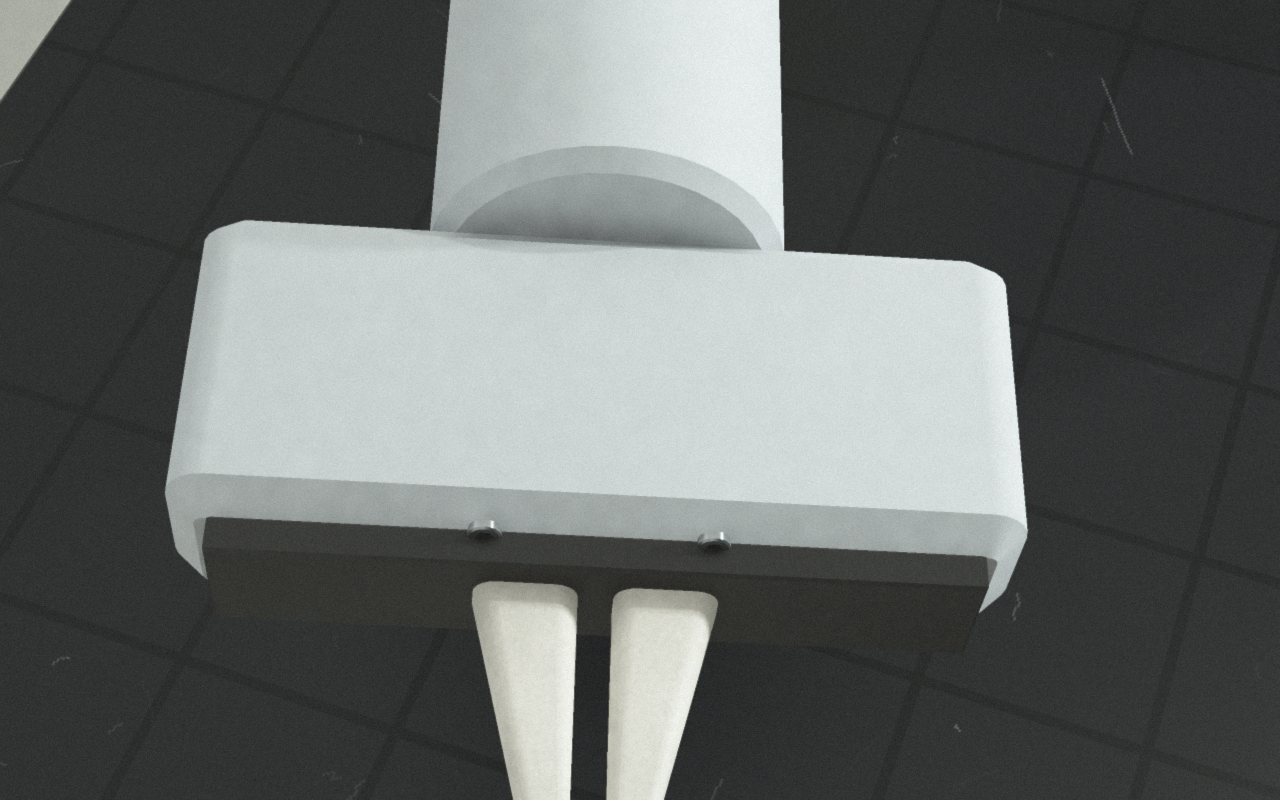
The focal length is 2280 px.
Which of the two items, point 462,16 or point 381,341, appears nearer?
point 381,341

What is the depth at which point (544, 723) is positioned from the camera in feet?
1.072

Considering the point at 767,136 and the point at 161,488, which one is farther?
the point at 161,488

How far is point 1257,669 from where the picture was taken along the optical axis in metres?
0.559

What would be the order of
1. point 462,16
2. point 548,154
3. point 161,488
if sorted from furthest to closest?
point 161,488
point 462,16
point 548,154

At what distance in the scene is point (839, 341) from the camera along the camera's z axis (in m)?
0.356

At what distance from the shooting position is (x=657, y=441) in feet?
1.126

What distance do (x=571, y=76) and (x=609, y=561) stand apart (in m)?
0.081

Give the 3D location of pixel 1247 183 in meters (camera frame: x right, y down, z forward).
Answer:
(0.172, -0.061, 0.647)

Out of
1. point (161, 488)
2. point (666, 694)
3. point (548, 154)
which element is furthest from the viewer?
point (161, 488)

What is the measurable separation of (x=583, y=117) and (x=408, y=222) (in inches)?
11.23

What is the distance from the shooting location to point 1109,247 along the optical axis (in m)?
0.633

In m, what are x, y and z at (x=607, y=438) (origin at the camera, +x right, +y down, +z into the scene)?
(-0.005, 0.006, 0.343)

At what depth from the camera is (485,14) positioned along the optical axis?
0.382m

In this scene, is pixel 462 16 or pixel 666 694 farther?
pixel 462 16

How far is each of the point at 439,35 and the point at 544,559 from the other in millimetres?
371

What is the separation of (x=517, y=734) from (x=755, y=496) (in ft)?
0.164

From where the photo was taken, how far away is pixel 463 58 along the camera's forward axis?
383mm

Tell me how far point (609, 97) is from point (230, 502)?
8.7cm

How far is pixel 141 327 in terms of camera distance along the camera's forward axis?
61.7cm

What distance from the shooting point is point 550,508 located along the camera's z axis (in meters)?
0.338

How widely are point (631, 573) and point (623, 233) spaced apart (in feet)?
0.203

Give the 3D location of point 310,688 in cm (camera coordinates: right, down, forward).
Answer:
(-8.0, 7.0, 55.6)
